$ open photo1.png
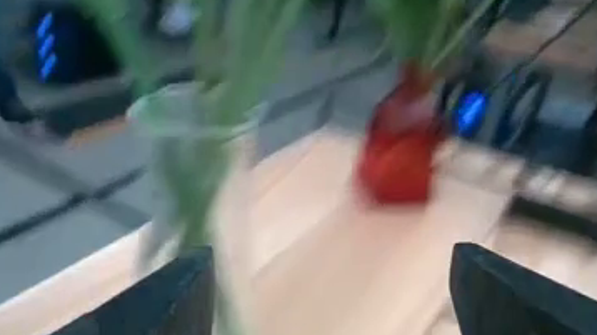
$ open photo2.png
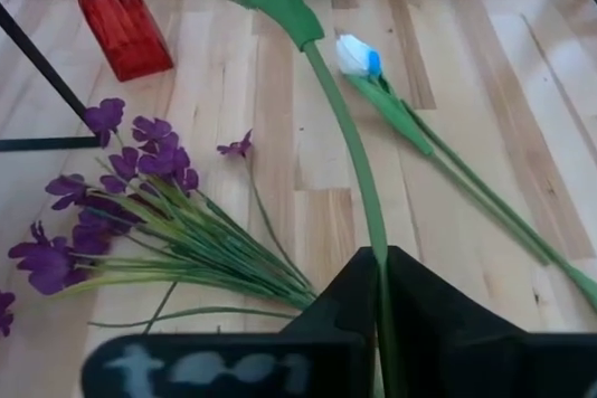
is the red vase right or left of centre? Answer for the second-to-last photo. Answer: right
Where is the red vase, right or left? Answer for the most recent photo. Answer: left
